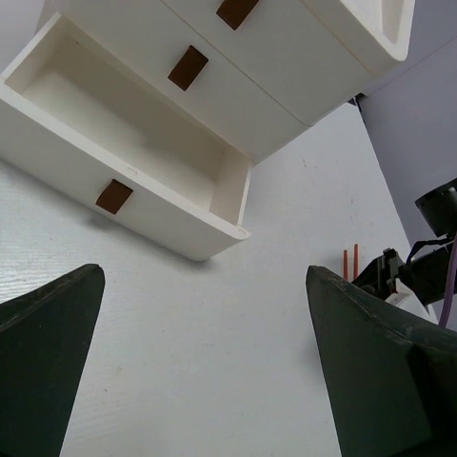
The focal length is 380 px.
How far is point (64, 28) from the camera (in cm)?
36.3
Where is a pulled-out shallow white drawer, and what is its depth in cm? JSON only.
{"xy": [68, 114], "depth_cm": 38.2}
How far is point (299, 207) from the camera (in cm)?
57.9
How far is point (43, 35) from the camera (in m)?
0.313
